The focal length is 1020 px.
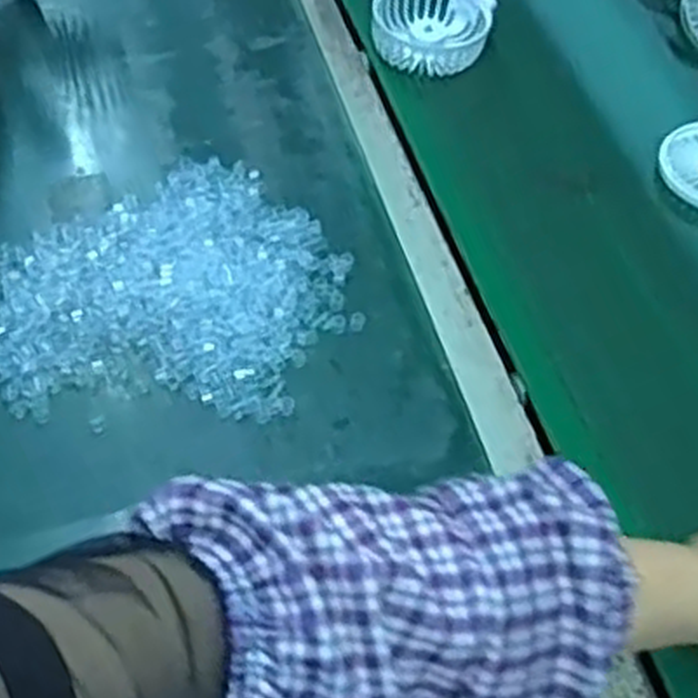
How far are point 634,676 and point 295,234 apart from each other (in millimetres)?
340

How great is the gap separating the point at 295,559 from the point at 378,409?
28.3 cm

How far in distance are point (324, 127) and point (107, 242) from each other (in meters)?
0.19

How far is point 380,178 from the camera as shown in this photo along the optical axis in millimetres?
718

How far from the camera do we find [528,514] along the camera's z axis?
38.5 cm

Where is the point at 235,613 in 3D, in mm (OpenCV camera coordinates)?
(-36, 84, 317)

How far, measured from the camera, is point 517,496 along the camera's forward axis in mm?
391

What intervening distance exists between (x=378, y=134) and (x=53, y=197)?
0.783ft

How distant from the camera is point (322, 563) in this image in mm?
331

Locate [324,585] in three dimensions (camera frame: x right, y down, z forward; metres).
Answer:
(-0.008, 0.079, 0.332)

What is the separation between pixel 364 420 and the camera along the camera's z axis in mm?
591

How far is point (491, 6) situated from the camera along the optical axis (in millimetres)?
841

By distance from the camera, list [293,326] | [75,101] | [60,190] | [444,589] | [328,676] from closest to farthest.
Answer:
1. [328,676]
2. [444,589]
3. [293,326]
4. [60,190]
5. [75,101]

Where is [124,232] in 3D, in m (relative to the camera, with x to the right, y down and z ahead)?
(-0.147, -0.076, 0.663)

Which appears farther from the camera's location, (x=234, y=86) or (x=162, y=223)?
(x=234, y=86)

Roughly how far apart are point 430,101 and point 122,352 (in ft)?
1.11

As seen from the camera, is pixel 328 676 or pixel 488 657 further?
pixel 488 657

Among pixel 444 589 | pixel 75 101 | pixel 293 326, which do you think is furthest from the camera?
pixel 75 101

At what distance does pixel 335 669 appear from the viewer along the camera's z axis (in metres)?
0.32

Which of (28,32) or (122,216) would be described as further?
(28,32)

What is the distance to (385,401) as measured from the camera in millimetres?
601

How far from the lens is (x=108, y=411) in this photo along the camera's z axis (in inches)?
23.00

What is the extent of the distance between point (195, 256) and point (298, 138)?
15.2 centimetres
